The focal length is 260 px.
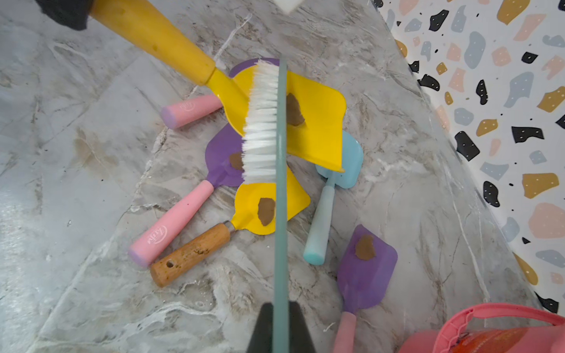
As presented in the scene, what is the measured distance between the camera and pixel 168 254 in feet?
0.829

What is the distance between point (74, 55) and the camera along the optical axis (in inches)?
12.17

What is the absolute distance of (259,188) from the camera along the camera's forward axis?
330 mm

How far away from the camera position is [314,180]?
14.81 inches

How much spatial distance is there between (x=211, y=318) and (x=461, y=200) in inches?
18.17

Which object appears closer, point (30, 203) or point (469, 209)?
point (30, 203)

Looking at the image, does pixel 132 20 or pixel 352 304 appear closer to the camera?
pixel 132 20

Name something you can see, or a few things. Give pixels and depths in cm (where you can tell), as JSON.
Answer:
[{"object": "brush", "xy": [261, 125], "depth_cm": 11.9}, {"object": "yellow hand trowel", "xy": [316, 117]}]

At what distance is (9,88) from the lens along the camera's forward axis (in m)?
0.272

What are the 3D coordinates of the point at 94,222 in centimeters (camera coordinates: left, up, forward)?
(18.6, -4.2, 26.0)

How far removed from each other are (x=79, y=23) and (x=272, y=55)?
342 mm

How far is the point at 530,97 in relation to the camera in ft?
1.462

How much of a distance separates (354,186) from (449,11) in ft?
1.352

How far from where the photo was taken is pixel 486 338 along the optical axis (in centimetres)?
24.4

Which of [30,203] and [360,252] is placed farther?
[360,252]

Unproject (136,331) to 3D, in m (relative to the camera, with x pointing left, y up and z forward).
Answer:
(0.134, -0.131, 0.243)

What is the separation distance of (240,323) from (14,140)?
28.5cm

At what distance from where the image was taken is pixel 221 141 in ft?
1.076
